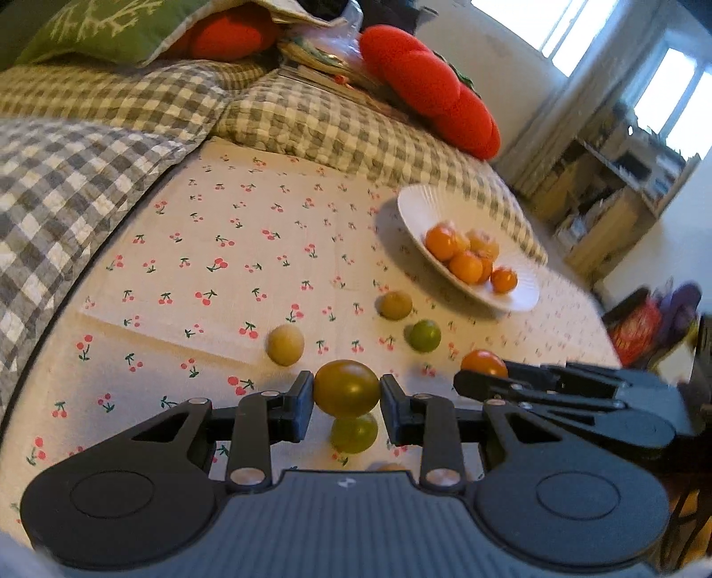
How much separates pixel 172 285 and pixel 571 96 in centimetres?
260.6

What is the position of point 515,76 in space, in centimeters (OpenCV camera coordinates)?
(124.1, -166.3, 173.7)

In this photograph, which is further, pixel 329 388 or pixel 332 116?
pixel 332 116

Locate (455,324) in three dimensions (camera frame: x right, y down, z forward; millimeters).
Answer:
(115, 20, 331)

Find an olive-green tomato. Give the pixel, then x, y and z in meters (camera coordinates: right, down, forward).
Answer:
(346, 388), at (0.001, 0.037, 0.144)

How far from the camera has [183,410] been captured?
0.286ft

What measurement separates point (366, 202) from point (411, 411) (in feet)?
1.117

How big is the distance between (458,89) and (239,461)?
0.622 metres

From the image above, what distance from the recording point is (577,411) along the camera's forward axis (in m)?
0.126

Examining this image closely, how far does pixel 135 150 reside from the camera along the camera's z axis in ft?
0.774

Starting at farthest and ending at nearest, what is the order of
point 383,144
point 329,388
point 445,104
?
1. point 445,104
2. point 383,144
3. point 329,388

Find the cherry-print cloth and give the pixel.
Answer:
(232, 267)

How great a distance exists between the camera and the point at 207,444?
0.082 m

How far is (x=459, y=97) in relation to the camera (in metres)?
0.473

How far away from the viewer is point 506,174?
2.141 metres

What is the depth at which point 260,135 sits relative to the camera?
1.234 feet

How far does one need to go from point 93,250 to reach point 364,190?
32.5 centimetres

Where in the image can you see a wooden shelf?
[610, 214]

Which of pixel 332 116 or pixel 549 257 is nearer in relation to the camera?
pixel 332 116

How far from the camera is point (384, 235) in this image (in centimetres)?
38.2
